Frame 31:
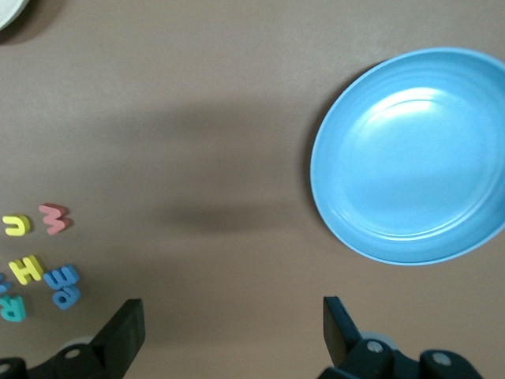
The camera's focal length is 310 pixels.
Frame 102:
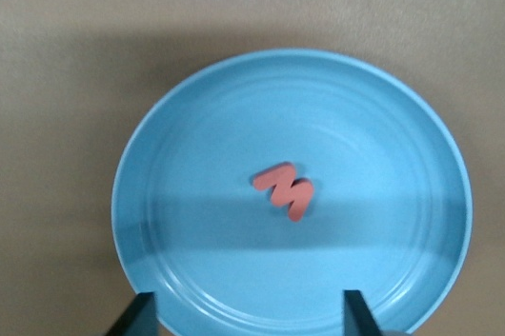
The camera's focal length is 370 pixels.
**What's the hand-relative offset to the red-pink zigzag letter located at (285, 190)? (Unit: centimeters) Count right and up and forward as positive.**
+1.7, +4.0, +5.3

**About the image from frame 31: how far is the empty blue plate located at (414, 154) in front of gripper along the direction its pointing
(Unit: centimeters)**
13.3

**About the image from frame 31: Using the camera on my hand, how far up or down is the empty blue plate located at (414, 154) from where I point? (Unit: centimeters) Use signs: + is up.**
+7.9

